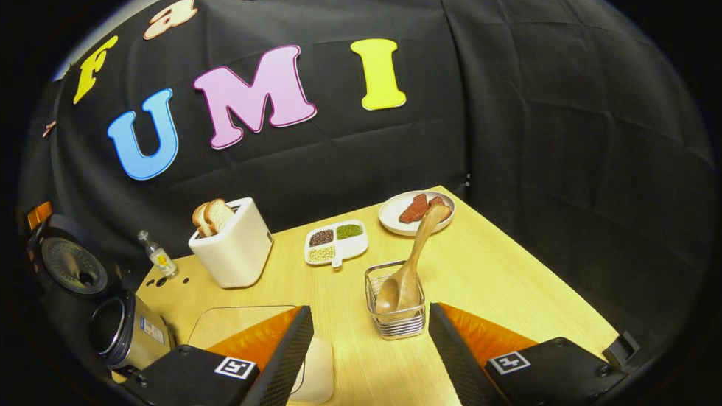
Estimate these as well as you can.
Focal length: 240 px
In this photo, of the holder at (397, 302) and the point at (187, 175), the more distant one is the point at (187, 175).
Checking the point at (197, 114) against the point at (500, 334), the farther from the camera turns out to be the point at (197, 114).
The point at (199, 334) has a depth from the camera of 35 centimetres.
